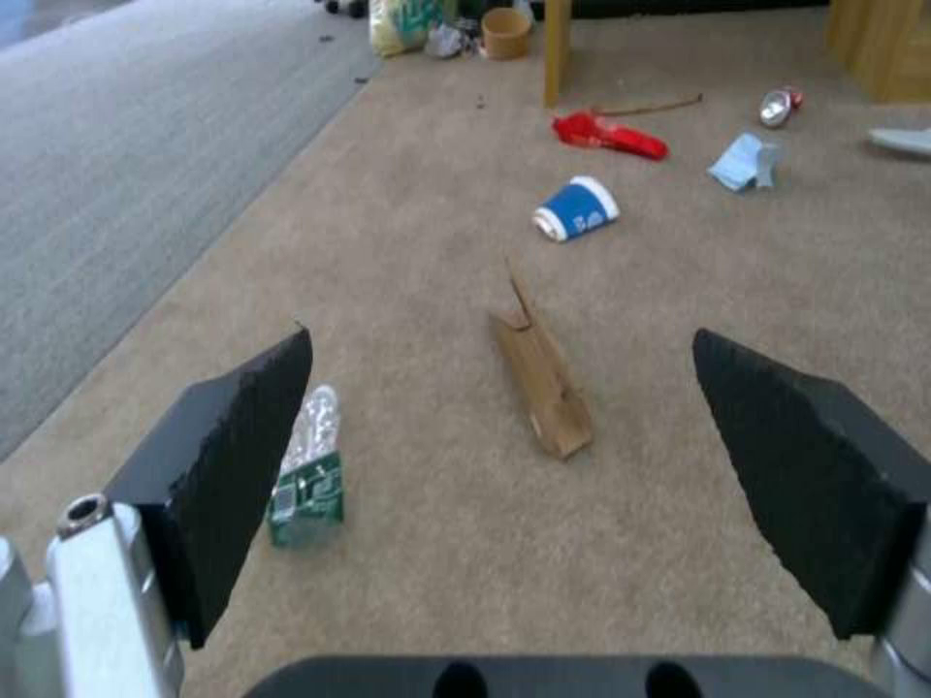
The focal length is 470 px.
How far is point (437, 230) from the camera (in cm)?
81.5
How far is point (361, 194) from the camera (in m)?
0.93
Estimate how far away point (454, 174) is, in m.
0.94
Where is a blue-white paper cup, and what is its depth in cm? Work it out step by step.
Location: (583, 205)
Opposite edges: (548, 236), (605, 188)
Apparent span = √((605 - 548)² + (236 - 188)²) = 75 px
Actual span ≈ 12.3 cm
Distance = focal length × actual span / apparent span = 470 × 12.3 / 75 = 77.1 cm
